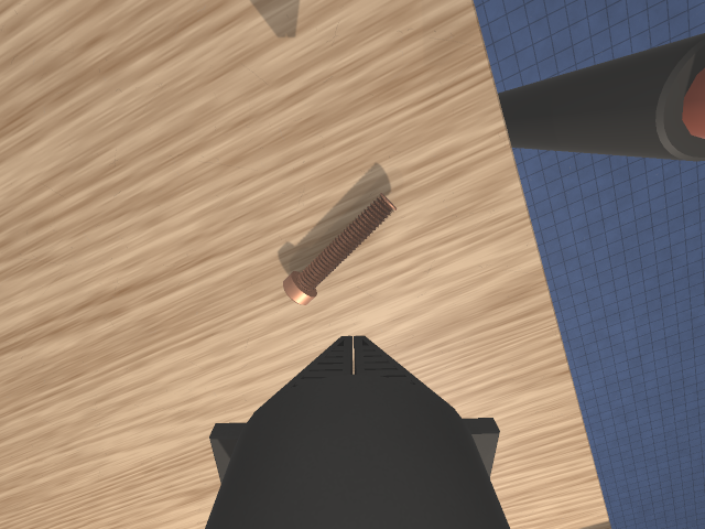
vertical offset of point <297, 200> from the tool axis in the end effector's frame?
up 46 mm
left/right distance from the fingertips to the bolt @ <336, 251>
left 13 mm
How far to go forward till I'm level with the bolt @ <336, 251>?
around 127 mm
